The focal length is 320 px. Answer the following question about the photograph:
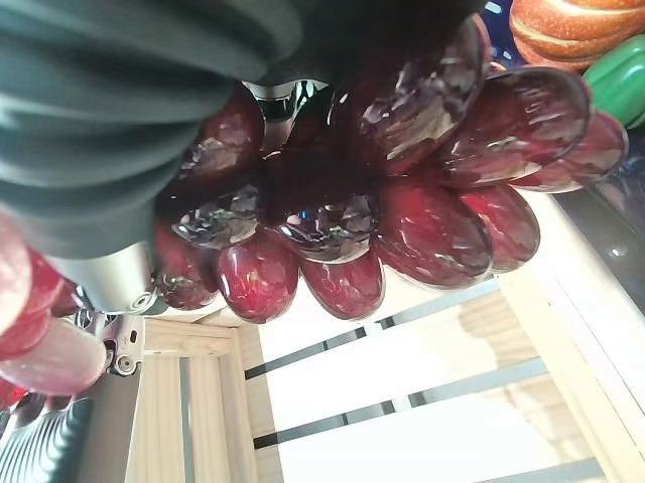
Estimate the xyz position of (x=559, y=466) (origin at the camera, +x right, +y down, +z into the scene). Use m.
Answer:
(0.195, 0.163, 0.247)

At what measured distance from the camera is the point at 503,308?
294 millimetres

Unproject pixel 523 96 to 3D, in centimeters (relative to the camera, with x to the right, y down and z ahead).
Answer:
(4.1, -3.1, 6.1)

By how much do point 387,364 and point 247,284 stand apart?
0.285 metres

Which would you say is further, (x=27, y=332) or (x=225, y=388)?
(x=225, y=388)

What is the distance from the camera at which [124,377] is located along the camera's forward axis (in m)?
0.154

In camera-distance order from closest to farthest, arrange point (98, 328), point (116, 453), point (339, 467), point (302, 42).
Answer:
1. point (302, 42)
2. point (116, 453)
3. point (98, 328)
4. point (339, 467)

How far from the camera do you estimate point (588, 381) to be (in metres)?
0.228

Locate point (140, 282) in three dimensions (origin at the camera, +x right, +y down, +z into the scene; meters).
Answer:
(-0.041, 0.006, 0.078)

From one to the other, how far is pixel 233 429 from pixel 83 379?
288 mm

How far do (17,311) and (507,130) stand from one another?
11.5 cm

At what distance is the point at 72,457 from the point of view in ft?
0.392

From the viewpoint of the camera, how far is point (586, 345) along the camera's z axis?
0.217 metres

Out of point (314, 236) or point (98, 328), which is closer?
point (314, 236)

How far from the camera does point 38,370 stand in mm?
88

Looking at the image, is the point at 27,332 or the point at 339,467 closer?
the point at 27,332

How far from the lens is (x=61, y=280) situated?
0.076 meters

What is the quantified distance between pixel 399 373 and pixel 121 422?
256 millimetres

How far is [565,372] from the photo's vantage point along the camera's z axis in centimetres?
24.9

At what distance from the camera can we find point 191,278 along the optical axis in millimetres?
85

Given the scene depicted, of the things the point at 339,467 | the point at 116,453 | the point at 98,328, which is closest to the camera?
the point at 116,453

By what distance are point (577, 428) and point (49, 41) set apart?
35.6 centimetres

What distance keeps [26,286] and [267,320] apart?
0.057 m
